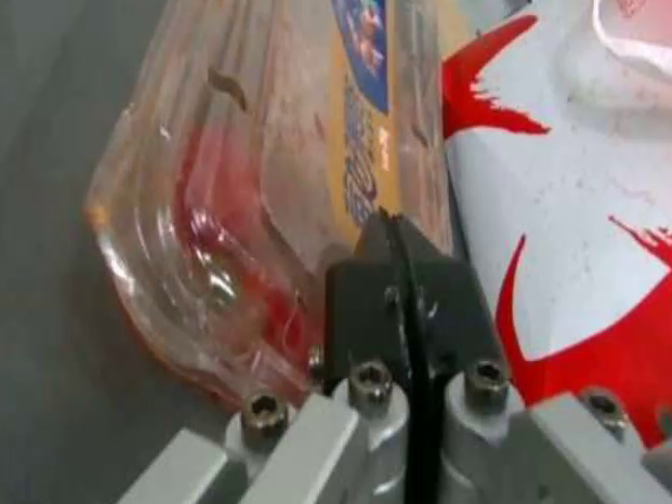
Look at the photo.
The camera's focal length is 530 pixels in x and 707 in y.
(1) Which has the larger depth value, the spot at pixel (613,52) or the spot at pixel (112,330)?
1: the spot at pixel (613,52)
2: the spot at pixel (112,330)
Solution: 1
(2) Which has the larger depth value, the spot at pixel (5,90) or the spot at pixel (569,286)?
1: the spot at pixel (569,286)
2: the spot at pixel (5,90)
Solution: 1
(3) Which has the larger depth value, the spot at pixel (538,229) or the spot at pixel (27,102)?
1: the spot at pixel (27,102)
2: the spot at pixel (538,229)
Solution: 2
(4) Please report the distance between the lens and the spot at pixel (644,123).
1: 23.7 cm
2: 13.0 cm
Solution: 1
